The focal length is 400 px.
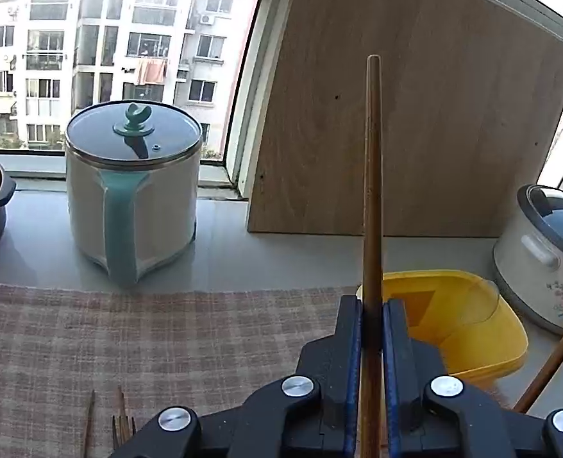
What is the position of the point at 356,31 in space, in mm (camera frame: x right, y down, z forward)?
(87, -252, 453)

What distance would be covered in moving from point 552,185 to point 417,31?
28.79 inches

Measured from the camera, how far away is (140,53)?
51.8 cm

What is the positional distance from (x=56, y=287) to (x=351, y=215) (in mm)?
427

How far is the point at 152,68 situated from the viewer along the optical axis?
53.7cm

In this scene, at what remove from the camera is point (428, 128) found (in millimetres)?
546

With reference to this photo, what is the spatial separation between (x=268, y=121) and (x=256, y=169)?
66mm

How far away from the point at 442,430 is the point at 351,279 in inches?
18.29

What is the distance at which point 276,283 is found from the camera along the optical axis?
492 mm

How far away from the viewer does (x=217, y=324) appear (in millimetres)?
420

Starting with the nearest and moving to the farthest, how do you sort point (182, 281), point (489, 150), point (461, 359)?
point (461, 359) → point (182, 281) → point (489, 150)

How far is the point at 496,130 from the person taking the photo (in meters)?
0.574

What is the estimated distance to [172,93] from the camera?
1.869 feet

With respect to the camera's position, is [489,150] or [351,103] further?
[489,150]

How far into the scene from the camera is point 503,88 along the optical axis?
53.7 cm

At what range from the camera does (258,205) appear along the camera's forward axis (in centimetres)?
54.8

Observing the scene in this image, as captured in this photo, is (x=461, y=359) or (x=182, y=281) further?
(x=182, y=281)

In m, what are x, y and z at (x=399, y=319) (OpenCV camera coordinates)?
(0.031, 0.025, 0.102)

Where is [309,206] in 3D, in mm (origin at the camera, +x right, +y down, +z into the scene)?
(40, -33, 567)

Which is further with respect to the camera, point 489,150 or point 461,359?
point 489,150

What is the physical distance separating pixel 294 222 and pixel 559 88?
54.1 centimetres

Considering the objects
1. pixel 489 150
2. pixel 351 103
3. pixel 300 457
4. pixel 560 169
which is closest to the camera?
pixel 300 457

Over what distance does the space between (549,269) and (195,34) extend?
1.988 feet
